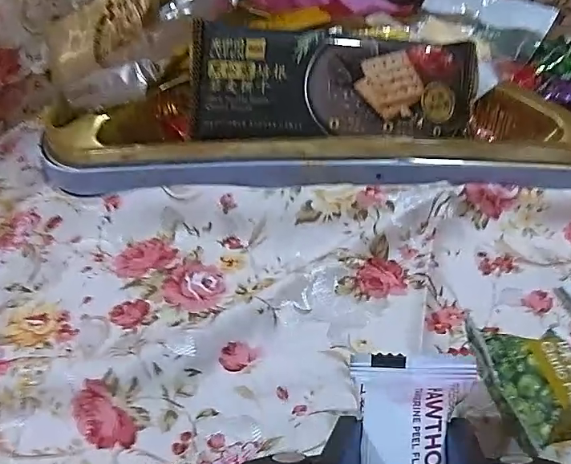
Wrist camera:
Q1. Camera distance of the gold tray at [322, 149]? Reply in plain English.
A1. Measured from the camera, the gold tray at [322, 149] is 26.8 cm away.

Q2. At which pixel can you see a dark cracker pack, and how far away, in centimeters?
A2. [334, 90], 27.1 cm

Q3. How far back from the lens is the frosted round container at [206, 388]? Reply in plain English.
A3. This image doesn't seem to have a frosted round container in it.

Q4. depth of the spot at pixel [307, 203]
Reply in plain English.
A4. The camera is separated from the spot at pixel [307, 203] by 26.7 cm.

